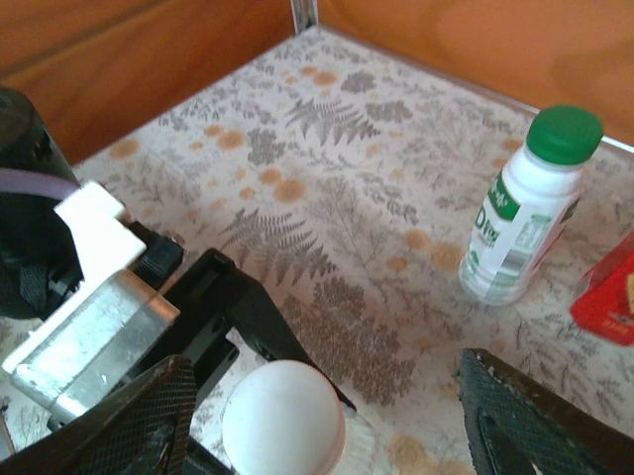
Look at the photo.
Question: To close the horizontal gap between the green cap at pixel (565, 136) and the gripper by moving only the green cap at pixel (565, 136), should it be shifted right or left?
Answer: left

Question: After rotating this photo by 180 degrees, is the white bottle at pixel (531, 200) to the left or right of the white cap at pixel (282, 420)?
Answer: left

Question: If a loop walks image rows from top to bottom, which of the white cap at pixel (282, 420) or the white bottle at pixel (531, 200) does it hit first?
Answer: the white bottle

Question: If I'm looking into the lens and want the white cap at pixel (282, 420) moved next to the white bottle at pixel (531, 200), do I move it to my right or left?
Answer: left

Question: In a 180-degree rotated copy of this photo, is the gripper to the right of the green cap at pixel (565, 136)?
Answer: yes

